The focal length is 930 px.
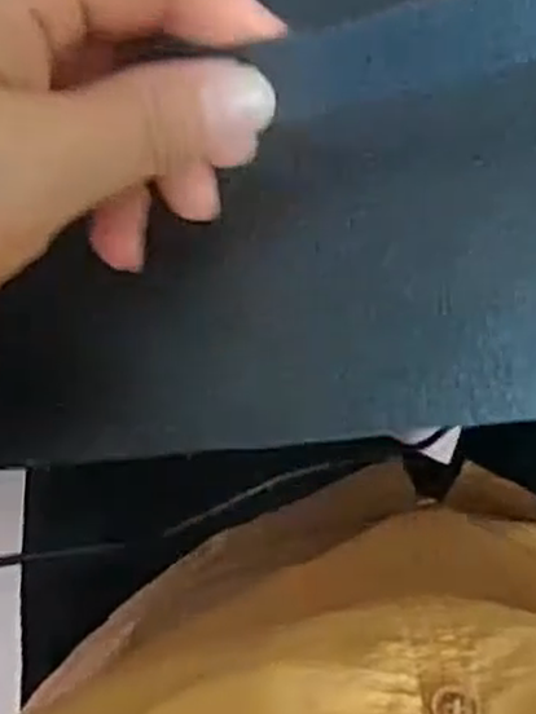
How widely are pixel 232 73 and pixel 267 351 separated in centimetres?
12.9

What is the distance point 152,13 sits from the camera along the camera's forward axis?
0.201 metres

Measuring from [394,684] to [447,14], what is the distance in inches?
6.88

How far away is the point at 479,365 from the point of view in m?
0.326

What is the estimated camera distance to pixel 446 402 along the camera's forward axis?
1.079 feet

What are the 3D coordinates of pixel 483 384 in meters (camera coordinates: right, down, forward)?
(0.076, 0.009, 0.326)

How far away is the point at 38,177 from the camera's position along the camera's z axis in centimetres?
19.8

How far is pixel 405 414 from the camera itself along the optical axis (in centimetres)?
33.2

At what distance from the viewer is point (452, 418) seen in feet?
1.079

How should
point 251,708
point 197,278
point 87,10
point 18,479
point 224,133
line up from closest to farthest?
point 87,10, point 224,133, point 251,708, point 197,278, point 18,479

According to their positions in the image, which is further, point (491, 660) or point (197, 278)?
point (197, 278)

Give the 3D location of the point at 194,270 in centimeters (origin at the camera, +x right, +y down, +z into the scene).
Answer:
(-2.4, -2.9, 31.1)

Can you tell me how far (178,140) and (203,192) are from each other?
3.0cm

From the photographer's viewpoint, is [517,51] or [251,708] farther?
[251,708]

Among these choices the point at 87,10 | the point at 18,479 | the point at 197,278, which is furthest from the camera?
the point at 18,479

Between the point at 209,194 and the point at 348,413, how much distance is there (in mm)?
119

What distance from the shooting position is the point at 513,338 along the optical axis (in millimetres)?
322

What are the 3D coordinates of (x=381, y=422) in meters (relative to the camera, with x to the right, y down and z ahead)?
(0.041, 0.023, 0.332)

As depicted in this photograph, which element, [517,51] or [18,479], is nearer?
[517,51]

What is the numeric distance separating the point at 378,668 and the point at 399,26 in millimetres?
170

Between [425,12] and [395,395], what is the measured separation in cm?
15.6

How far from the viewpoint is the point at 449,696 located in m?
0.256

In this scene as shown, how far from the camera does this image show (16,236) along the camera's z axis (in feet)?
0.661
